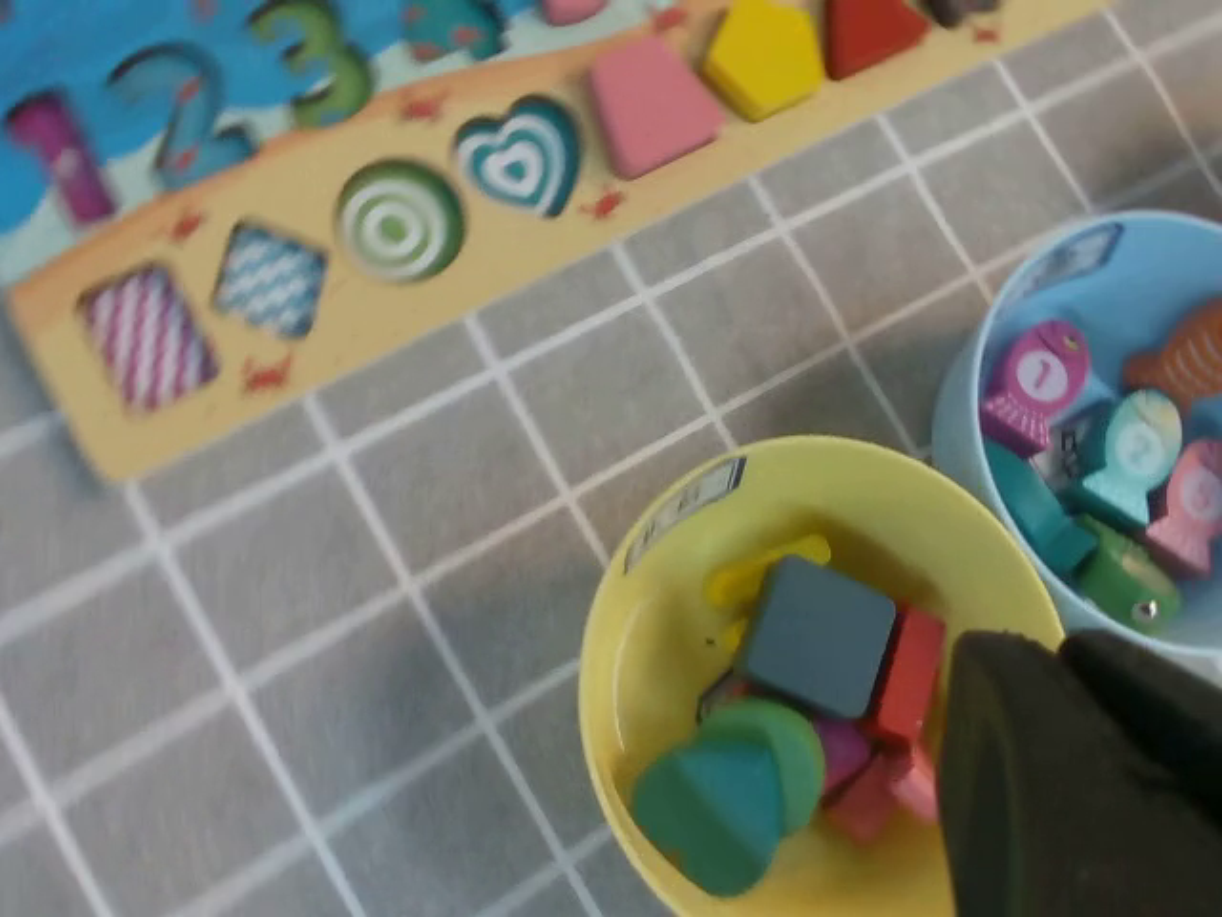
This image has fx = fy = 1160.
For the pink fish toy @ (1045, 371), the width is 1 inch.
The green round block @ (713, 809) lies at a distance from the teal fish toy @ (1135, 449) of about 6 inches.
